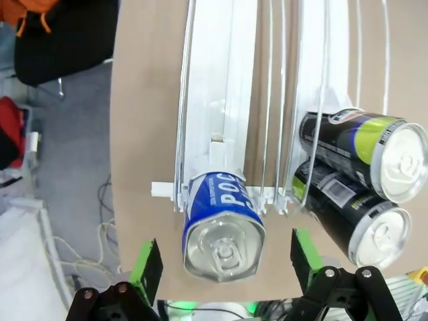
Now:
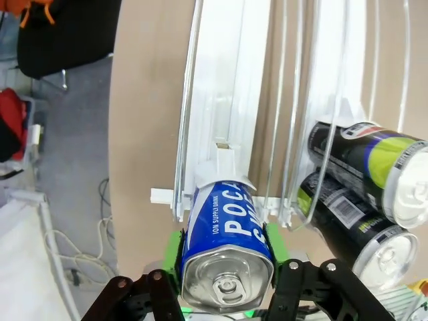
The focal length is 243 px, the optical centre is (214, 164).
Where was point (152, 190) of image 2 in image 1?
[153, 183]
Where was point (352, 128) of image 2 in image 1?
[338, 114]
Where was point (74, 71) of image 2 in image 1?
[70, 78]
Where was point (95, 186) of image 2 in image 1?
[94, 191]
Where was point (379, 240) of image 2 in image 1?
[371, 215]
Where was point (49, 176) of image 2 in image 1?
[48, 183]
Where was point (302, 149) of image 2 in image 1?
[294, 139]
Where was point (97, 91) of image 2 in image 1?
[94, 97]
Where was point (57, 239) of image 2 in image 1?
[57, 245]
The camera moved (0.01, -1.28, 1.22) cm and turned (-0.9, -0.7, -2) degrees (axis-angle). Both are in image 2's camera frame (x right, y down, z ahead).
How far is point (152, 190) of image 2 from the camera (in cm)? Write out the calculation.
Match in image 1: (153, 183)
Lens distortion: small
With the camera's turn undone = (153, 183) rotated by (0.9, 0.7, 2) degrees = (156, 177)
Parallax in y = 177 − 190 = -13 px
Pixels from centre = 177 − 164 = 13 px
Depth = (focal length × move down − pixels from centre × move ahead) ÷ parallax = (243 × (-1.28) − 13 × 1.22) ÷ (-13) = (-311.04 − 15.86) ÷ (-13) = -326.9 ÷ (-13) = 25.1 cm
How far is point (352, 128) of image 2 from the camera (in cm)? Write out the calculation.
Match in image 1: (338, 114)
Lens distortion: too large to triangulate
Depth ≈ 17.2 cm
